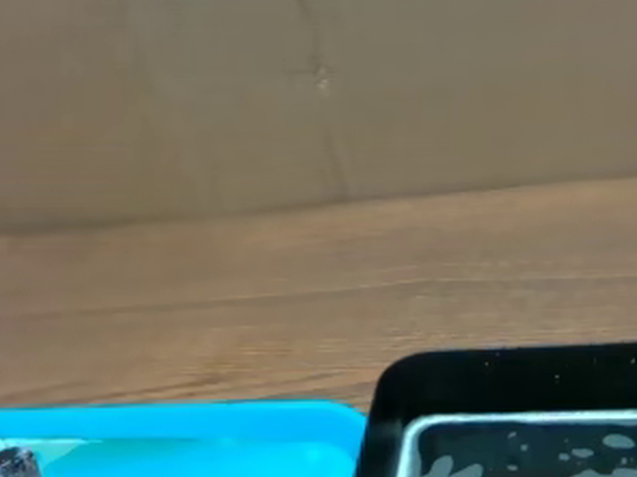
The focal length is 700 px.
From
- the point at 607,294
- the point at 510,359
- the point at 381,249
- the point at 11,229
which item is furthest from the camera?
the point at 11,229

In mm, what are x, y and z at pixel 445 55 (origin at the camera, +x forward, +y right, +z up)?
(573, 107, 152)

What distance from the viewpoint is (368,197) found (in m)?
0.66

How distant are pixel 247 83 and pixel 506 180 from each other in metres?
0.25

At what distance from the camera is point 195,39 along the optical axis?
0.62 m

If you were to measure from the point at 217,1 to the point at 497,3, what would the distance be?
9.17 inches

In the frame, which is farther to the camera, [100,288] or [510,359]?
[100,288]

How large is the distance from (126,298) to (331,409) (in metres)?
0.27

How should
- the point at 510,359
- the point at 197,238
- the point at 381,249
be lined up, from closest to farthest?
the point at 510,359 < the point at 381,249 < the point at 197,238

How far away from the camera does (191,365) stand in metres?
0.47

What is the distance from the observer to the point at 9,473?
0.09 meters

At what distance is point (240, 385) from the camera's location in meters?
0.44

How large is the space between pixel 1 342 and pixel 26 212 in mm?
238

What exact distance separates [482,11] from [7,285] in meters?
0.48

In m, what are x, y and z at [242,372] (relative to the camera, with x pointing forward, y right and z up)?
(0.453, -0.047, -0.085)

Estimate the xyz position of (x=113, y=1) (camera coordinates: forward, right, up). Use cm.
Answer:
(61.8, -17.5, 20.5)

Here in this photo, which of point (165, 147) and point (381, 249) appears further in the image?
point (165, 147)

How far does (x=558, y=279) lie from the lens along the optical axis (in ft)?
1.53

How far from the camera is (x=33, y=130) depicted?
0.71 m

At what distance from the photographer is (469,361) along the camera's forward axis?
1.143 ft

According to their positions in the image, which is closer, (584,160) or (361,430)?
(361,430)

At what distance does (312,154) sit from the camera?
648 millimetres

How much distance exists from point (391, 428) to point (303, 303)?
0.582 feet
